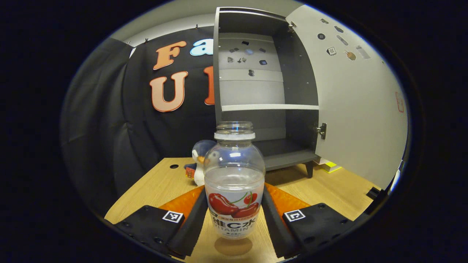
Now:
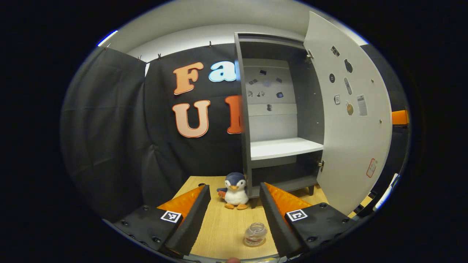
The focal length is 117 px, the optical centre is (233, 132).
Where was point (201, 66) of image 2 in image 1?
[184, 44]
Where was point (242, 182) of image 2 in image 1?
[216, 153]
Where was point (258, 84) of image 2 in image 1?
[239, 52]
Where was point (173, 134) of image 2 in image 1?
[148, 111]
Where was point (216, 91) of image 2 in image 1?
[196, 63]
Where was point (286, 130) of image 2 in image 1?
[271, 96]
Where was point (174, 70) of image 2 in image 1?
[157, 49]
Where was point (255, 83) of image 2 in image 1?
[235, 51]
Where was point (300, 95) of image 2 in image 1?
[285, 62]
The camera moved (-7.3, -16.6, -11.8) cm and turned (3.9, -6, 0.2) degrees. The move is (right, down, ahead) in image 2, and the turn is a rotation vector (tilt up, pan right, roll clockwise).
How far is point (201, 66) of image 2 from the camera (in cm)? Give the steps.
Match in image 1: (184, 44)
Lens distortion: too large to triangulate
Depth by eye ~ 90.2 cm
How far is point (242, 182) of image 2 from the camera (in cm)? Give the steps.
Match in image 1: (216, 153)
Lens distortion: too large to triangulate
Depth by eye ~ 52.8 cm
